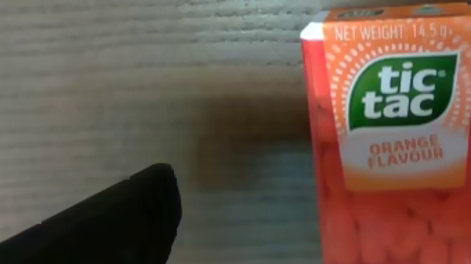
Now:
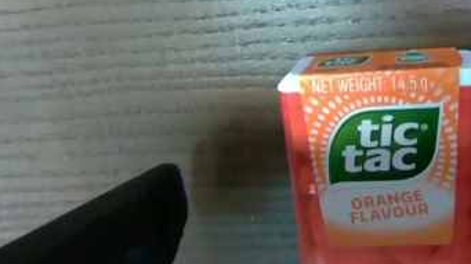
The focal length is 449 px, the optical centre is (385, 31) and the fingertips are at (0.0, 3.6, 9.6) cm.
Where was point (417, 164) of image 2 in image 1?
[434, 110]
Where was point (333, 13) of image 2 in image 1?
out of view
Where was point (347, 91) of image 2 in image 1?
[369, 39]
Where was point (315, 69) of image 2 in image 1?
[336, 19]
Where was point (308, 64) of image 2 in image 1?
[328, 15]
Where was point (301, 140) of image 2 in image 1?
[323, 87]
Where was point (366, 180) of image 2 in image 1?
[385, 125]
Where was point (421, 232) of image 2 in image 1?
[436, 176]
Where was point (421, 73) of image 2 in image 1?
[441, 21]
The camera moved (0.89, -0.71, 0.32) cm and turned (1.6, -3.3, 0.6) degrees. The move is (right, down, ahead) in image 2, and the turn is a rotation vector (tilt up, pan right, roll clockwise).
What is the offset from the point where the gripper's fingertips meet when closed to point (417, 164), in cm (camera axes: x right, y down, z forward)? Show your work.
Same point in image 1: (434, 110)
Lens distortion: small
Without the rotation = (434, 110) rotated by (-1.6, 3.3, -0.6) degrees = (462, 123)
Disparity in x = 462 − 417 = 45 px
Pixels from centre = 462 − 385 = 77 px
Depth = (focal length × move right − pixels from centre × move ahead) / disparity = (449 × 0.89 − 77 × 0.32) / 45 = (399.61 − 24.64) / 45 = 374.97 / 45 = 8.3 cm
Right of the camera = (x − centre x) × depth / focal length = (417 − 385) × 8.3 / 449 = 0.6 cm
Down from the camera = (y − centre y) × depth / focal length = (164 − 31) × 8.3 / 449 = 2.5 cm
From the fingertips = (right, down, depth) − fingertips = (0.6, 2.5, 8.3) − (0.0, 3.6, 9.6) = (0.6, -1.1, -1.3) cm
Is that point where the fingertips would close? maybe
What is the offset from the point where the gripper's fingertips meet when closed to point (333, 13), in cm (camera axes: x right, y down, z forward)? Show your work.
Same point in image 1: out of view, so can't triangulate
Depth by eye ≈ 9.7 cm
Right of the camera = (x − centre x) × depth / focal length = (333 − 385) × 9.7 / 449 = -1.1 cm
Down from the camera = (y − centre y) × depth / focal length = (13 − 31) × 9.7 / 449 = -0.4 cm
From the fingertips = (right, down, depth) − fingertips = (-1.1, -0.4, 9.7) − (0.0, 3.6, 9.6) = (-1.1, -4.0, 0.1) cm
Is that point where the fingertips would close? no
